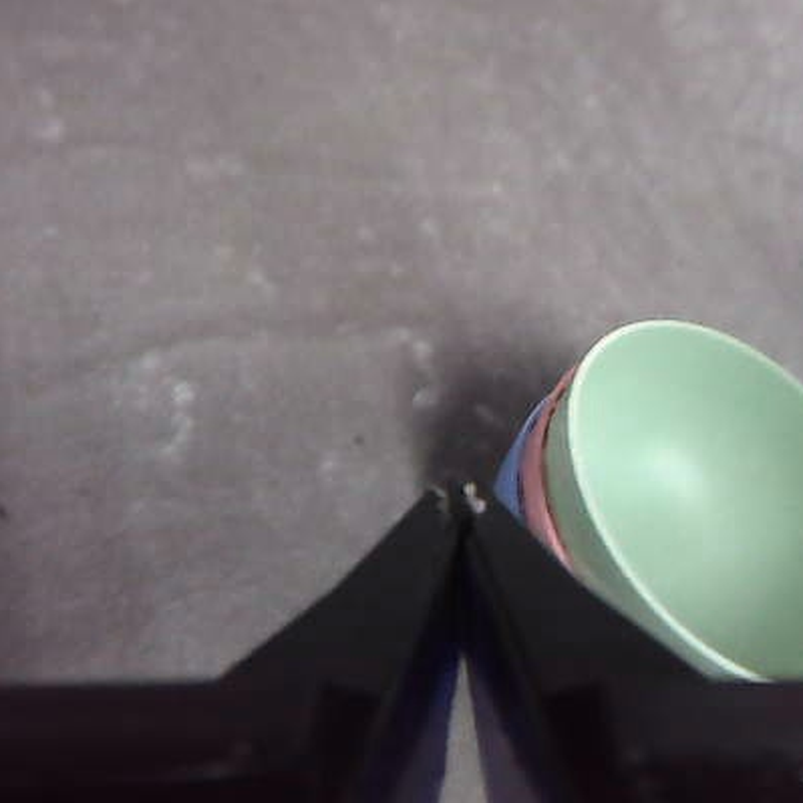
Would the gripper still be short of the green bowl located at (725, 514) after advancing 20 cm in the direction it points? yes
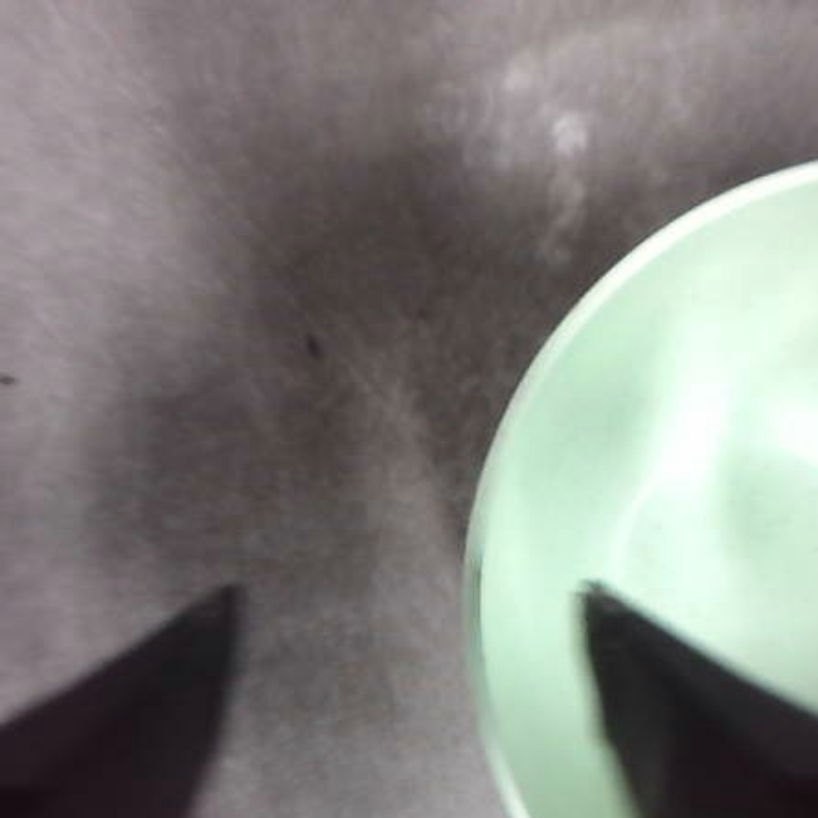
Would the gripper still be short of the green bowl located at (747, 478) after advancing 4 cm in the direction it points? yes
